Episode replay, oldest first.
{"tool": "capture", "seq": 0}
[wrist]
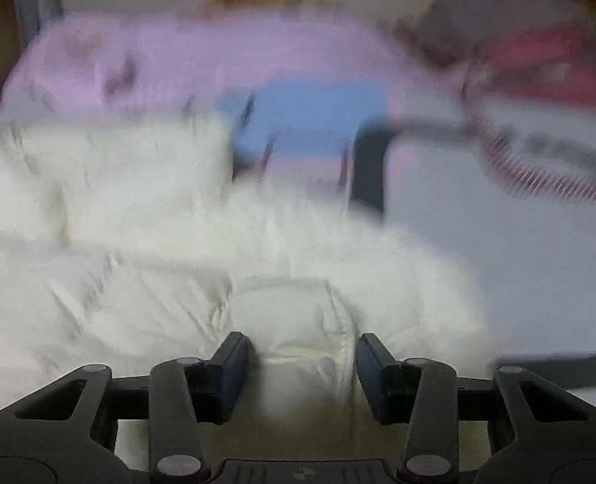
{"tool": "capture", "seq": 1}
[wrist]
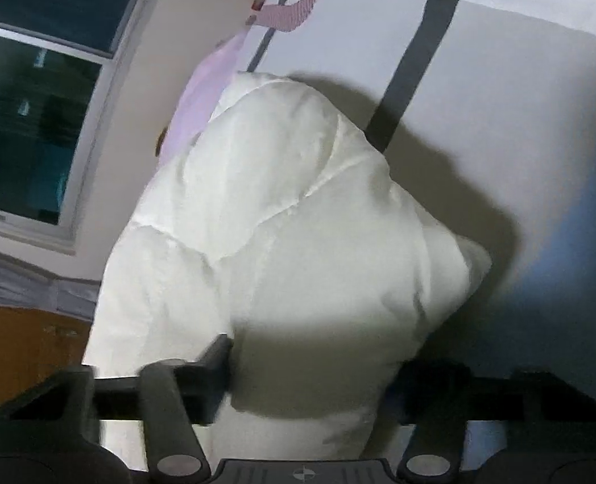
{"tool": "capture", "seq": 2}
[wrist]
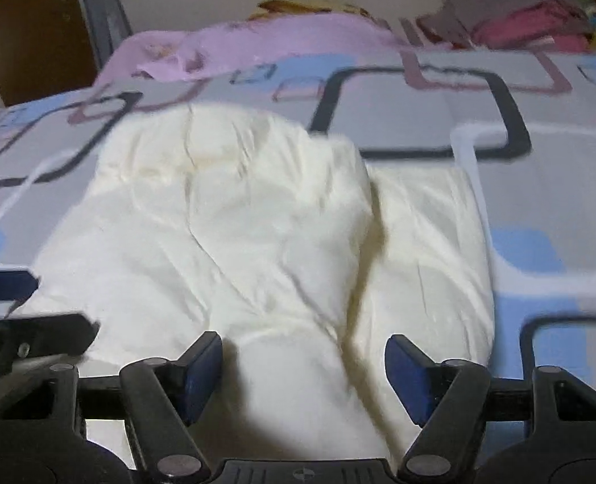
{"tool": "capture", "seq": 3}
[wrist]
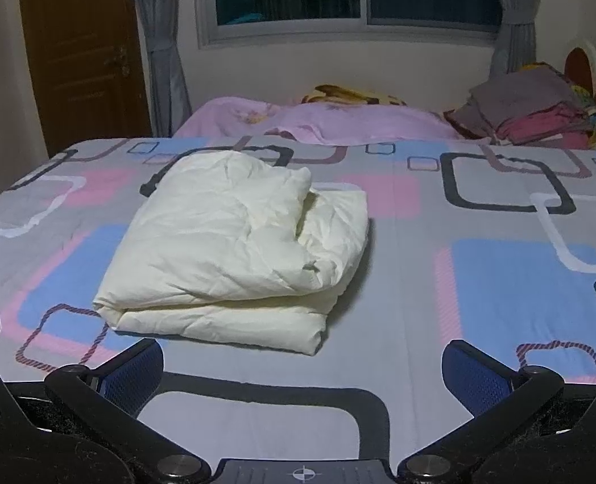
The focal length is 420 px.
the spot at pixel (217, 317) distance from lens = 45.3 centimeters
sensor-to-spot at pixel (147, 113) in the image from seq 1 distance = 162.7 centimeters
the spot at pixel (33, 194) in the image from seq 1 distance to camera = 164.4 centimeters
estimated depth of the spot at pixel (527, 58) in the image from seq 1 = 12.3 centimeters
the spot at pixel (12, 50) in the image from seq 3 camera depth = 205.5 centimeters
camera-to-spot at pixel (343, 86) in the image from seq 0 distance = 41.3 centimeters
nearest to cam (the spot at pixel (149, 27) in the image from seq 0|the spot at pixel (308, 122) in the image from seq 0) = the spot at pixel (308, 122) in the image from seq 0
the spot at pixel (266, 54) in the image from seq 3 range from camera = 207.9 centimeters
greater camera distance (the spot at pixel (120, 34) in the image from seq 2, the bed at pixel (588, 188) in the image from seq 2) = the spot at pixel (120, 34) in the image from seq 2
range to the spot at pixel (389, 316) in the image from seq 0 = 15.1 centimeters
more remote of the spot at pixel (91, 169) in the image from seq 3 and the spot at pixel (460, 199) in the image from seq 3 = the spot at pixel (91, 169) in the image from seq 3
